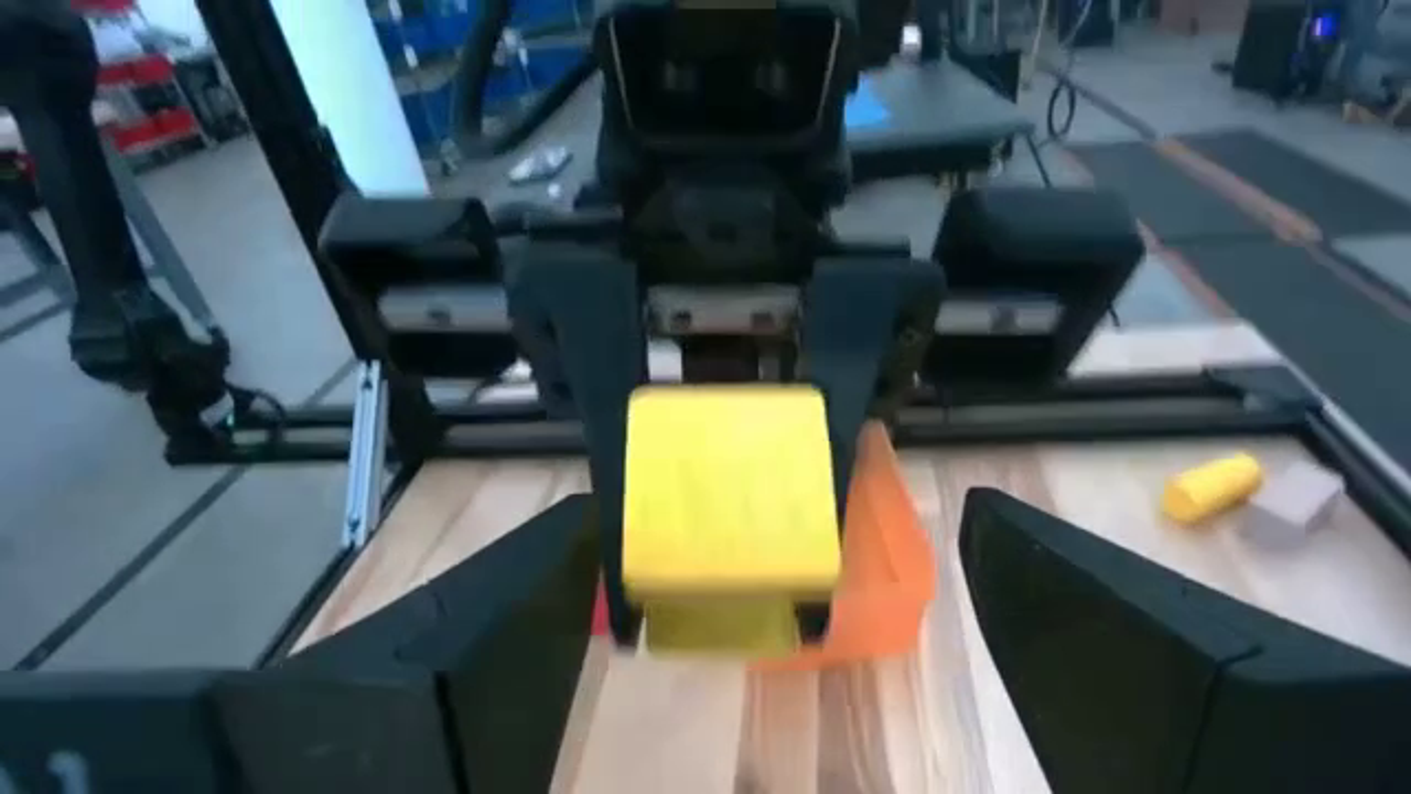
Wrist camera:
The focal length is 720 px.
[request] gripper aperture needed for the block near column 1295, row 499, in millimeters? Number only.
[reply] 40
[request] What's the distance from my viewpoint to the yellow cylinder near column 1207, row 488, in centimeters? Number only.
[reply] 47.6
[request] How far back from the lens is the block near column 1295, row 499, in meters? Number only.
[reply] 0.468
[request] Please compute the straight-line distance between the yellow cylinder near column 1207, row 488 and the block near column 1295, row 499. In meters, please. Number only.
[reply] 0.055
